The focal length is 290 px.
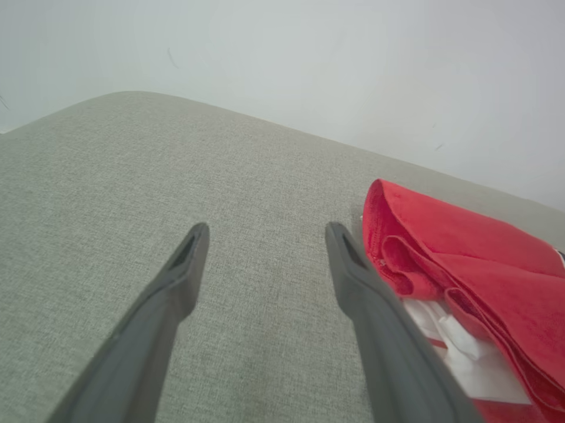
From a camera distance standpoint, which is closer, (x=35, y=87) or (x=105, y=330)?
(x=105, y=330)

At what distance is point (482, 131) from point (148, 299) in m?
0.720

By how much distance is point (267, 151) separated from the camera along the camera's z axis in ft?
1.134

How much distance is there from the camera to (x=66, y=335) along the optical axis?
0.141 metres

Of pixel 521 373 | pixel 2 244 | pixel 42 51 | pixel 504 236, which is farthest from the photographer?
pixel 42 51

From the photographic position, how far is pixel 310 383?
0.155 m

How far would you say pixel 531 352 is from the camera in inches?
5.72

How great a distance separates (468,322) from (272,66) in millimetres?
560

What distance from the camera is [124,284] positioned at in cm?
16.9

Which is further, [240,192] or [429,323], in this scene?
[240,192]

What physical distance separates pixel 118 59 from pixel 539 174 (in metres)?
0.943

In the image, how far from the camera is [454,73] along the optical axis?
0.556 meters

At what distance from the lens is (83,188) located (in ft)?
0.731

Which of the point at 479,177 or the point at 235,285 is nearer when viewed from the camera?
the point at 235,285

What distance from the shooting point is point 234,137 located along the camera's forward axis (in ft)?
1.178

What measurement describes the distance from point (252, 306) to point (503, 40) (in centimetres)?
64.9

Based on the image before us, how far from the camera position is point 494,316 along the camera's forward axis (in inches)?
6.29

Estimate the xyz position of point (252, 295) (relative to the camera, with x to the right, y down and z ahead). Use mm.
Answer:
(-20, 56, 185)

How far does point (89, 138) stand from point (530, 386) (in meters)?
0.395

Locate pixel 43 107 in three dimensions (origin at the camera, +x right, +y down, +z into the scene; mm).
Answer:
(-583, -256, 652)

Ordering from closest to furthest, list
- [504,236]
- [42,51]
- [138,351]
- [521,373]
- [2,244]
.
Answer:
1. [138,351]
2. [521,373]
3. [2,244]
4. [504,236]
5. [42,51]

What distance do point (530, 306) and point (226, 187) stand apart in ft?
0.765

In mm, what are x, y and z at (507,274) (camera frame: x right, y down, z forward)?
(145, 41, 186)
